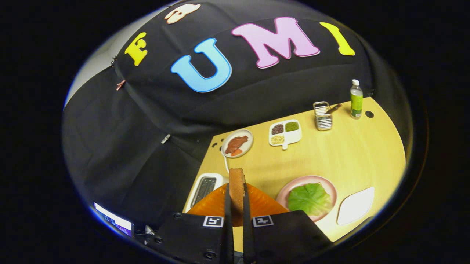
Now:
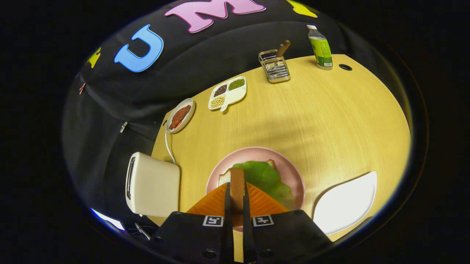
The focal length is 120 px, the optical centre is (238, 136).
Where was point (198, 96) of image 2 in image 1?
[252, 128]
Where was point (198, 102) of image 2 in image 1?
[255, 135]
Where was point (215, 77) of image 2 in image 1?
[269, 114]
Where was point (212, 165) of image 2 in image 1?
[276, 187]
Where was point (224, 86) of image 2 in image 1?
[280, 126]
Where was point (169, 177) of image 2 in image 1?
hidden
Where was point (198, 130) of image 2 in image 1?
[259, 160]
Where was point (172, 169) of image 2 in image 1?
hidden
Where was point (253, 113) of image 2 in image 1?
[307, 153]
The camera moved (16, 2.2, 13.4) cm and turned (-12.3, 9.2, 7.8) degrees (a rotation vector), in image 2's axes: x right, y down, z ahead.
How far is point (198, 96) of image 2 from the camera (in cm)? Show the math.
Match in image 1: (252, 128)
Lens distortion: too large to triangulate
Depth by eye ≈ 56.5 cm
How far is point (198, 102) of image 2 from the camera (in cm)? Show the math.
Match in image 1: (255, 135)
Lens distortion: too large to triangulate
Depth by eye ≈ 52.2 cm
